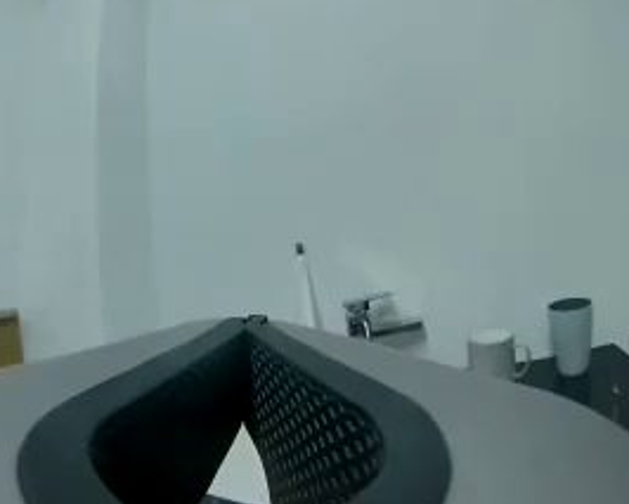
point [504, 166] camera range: 0.723 m
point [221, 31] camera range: 0.856 m
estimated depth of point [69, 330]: 0.834 m
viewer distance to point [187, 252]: 0.946 m
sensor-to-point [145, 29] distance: 0.912 m
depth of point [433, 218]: 0.775 m
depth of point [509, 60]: 0.686 m
